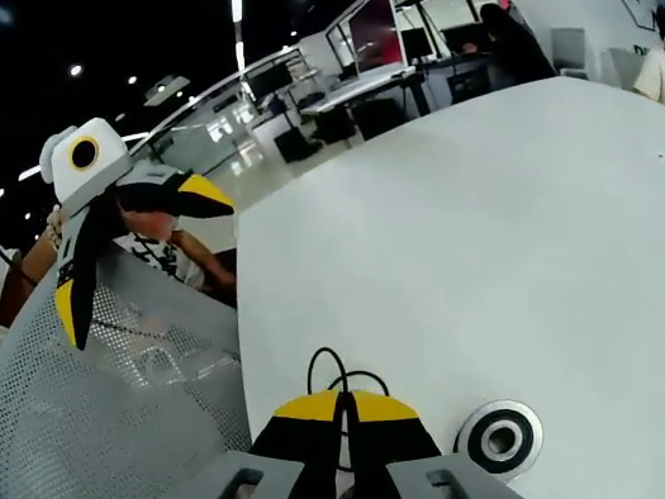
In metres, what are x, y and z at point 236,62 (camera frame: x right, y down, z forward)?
(-1.833, -3.472, 3.863)

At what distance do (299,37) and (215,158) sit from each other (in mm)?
2933

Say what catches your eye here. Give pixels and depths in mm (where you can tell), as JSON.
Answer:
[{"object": "ring", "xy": [324, 369]}, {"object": "wheel", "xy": [502, 437], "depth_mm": 78}]

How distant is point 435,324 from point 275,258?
203mm

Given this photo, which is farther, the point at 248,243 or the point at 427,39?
the point at 427,39

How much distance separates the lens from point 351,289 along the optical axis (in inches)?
8.62

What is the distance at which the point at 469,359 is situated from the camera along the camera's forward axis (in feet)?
0.43

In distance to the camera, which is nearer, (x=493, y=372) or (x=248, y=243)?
(x=493, y=372)

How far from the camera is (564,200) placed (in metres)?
0.18

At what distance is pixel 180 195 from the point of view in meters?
0.17

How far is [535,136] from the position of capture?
0.943 ft

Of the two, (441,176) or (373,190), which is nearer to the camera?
(441,176)

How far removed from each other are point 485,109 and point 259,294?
555 mm

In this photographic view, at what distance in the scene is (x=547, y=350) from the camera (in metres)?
0.11

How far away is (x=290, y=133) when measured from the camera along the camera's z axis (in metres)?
3.28

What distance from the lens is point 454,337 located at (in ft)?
0.48

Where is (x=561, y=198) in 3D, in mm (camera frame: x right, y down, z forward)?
(219, -52, 184)

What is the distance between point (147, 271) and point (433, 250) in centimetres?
27.9
